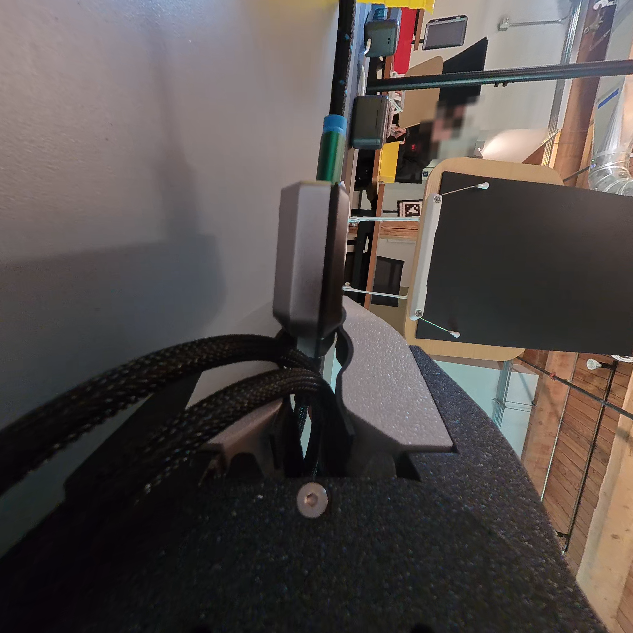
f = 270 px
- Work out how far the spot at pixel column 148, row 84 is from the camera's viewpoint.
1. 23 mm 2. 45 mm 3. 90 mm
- 3. 90 mm
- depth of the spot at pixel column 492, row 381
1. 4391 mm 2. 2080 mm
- 1. 4391 mm
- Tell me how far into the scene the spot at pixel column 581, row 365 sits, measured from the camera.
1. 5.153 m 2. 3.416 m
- 2. 3.416 m
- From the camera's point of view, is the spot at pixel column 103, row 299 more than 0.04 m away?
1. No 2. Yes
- 2. Yes
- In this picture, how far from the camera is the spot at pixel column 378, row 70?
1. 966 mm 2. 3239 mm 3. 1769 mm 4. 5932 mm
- 3. 1769 mm
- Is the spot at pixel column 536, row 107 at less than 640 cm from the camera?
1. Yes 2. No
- 1. Yes
